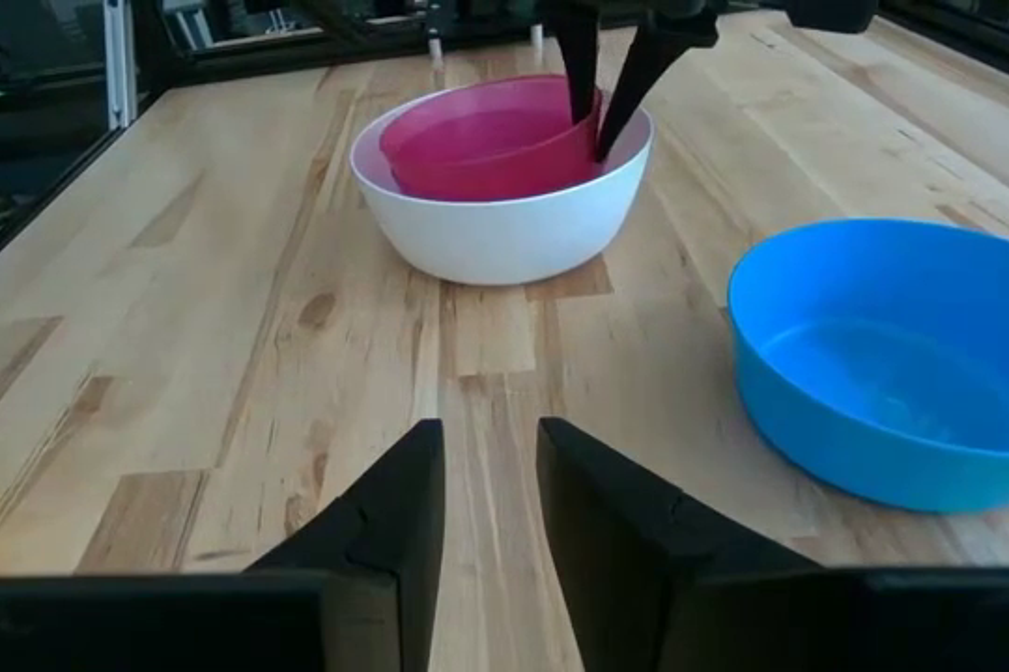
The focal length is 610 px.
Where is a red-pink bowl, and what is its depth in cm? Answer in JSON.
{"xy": [481, 167], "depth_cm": 29.5}
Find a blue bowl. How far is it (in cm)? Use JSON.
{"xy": [881, 301], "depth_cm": 25.4}
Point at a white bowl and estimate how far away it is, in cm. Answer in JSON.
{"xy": [514, 241], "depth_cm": 29.6}
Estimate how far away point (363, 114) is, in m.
0.55
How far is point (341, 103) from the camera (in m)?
0.59
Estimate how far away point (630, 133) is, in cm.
32.5
